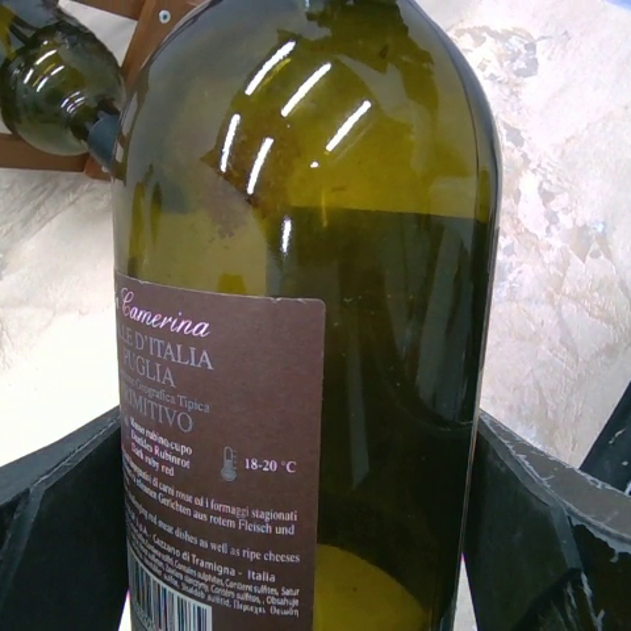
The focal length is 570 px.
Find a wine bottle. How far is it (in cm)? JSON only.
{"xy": [306, 167], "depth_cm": 7.9}
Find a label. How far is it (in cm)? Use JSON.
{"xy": [221, 354], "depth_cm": 8.3}
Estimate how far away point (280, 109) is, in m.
0.079
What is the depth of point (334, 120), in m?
0.080
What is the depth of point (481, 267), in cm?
9.7
